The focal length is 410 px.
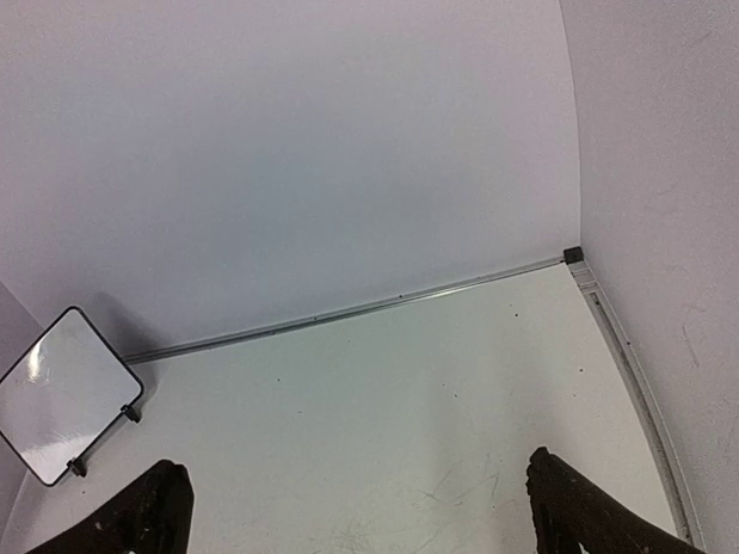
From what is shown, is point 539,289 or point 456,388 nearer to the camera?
point 456,388

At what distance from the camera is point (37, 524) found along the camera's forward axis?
492mm

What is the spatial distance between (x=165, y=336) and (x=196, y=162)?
0.407 metres

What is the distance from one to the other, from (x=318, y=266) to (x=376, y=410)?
247 mm

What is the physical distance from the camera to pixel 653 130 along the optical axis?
1.006 feet

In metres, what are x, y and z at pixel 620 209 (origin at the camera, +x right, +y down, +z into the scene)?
(0.303, -0.081, 0.431)

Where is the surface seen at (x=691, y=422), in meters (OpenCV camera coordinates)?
(0.322, 0.143, 0.306)

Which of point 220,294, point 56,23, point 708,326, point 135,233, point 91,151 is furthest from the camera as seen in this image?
point 220,294

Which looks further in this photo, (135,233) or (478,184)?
(135,233)

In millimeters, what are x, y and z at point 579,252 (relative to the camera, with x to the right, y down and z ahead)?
(335, -39, 598)

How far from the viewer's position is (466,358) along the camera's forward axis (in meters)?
0.528

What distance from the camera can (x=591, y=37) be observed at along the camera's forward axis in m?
0.358

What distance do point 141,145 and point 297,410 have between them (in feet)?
1.454

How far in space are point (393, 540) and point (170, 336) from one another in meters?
0.605

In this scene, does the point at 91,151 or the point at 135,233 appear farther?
the point at 135,233

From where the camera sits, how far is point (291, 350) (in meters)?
0.648

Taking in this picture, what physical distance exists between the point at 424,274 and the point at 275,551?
1.493 ft

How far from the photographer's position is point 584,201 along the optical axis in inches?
21.42

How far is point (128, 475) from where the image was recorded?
0.535 meters

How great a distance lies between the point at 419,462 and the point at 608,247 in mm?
368

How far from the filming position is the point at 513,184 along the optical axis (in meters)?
0.547

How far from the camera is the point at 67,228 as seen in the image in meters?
0.600

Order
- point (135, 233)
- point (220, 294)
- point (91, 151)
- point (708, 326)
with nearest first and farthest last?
point (708, 326) → point (91, 151) → point (135, 233) → point (220, 294)
